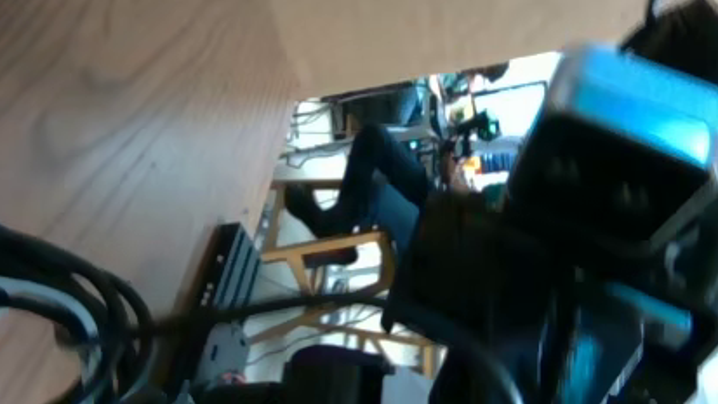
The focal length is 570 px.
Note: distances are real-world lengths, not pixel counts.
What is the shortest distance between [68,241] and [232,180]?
24.9 cm

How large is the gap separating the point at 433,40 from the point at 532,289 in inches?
28.04

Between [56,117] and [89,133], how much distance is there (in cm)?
3.1

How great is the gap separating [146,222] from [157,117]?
9.5 centimetres

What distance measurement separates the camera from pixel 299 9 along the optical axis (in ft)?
2.627

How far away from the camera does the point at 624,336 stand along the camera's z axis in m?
0.148

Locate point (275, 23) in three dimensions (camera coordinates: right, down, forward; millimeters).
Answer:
(-116, -252, 819)

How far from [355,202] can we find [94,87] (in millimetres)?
1742

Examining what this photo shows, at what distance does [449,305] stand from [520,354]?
0.092 ft

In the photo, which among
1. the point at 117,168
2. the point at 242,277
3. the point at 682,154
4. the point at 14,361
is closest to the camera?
the point at 682,154

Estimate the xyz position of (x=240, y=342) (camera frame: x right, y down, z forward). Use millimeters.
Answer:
(-106, 127, 518)

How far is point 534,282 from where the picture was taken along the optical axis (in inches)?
6.21

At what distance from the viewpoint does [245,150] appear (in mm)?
666

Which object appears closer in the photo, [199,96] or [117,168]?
[117,168]

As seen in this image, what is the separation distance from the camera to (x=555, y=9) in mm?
765

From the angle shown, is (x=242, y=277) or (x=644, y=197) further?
(x=242, y=277)

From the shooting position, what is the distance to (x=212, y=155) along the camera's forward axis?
1.933ft

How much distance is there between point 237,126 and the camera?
0.654m

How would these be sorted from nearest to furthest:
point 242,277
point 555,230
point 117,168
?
point 555,230
point 117,168
point 242,277

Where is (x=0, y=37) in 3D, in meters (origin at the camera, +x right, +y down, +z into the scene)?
(-0.213, -0.098, 0.355)

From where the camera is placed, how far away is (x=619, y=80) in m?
0.119

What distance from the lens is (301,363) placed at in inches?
16.06

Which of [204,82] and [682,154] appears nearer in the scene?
[682,154]
